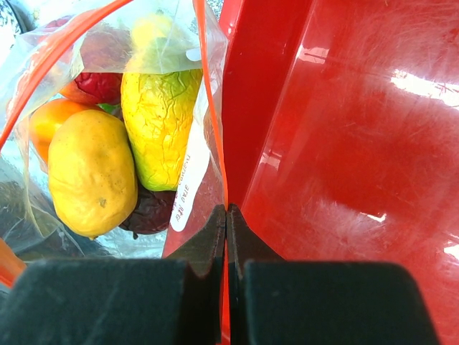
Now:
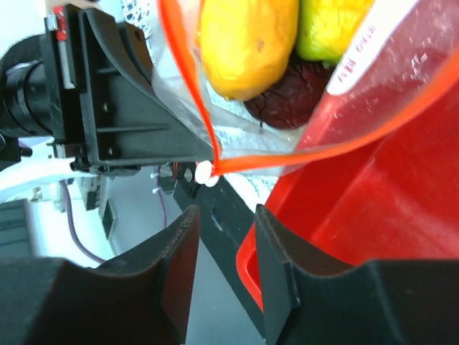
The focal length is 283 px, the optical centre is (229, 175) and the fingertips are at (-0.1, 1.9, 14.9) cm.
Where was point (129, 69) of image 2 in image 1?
out of view
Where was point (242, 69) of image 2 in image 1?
[92, 222]
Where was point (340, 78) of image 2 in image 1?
[177, 218]
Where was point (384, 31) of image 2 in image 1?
[193, 190]
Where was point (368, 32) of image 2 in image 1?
[185, 189]
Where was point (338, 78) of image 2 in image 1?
[176, 218]
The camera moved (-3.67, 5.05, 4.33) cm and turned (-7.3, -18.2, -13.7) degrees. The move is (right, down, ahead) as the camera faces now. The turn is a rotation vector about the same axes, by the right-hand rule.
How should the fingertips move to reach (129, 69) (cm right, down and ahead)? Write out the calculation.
Same point in image 1: out of view, so can't triangulate
Depth ≈ 17.9 cm
Right of the camera = (x − centre x) × depth / focal length = (129 − 229) × 17.9 / 283 = -6.3 cm
Down from the camera = (y − centre y) × depth / focal length = (69 − 175) × 17.9 / 283 = -6.7 cm
From the fingertips = (right, down, depth) − fingertips = (-6.3, -6.7, 17.9) − (-0.1, 1.9, 14.9) = (-6.2, -8.6, 3.0) cm
Would the fingertips close on that exact spot? no
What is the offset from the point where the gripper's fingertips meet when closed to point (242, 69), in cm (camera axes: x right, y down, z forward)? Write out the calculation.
Same point in image 1: (92, 222)
Lens distortion: small
Corrected for the turn = (92, 222) rotated by (7.3, 18.2, 13.7) degrees = (189, 163)
Parallax in y = 163 − 69 = 94 px
Pixels from centre = 163 − 175 = -12 px
Depth = (focal length × move down − pixels from centre × move ahead) / parallax = (283 × 5.05 − (-12) × 4.33) / 94 = (1429.15 − (-51.96)) / 94 = 1481.11 / 94 = 15.8 cm
Right of the camera = (x − centre x) × depth / focal length = (242 − 229) × 15.8 / 283 = 0.7 cm
Down from the camera = (y − centre y) × depth / focal length = (69 − 175) × 15.8 / 283 = -5.9 cm
From the fingertips = (right, down, depth) − fingertips = (0.7, -5.9, 15.8) − (-0.1, 1.9, 14.9) = (0.8, -7.8, 0.9) cm
Would the fingertips close on that exact spot? no
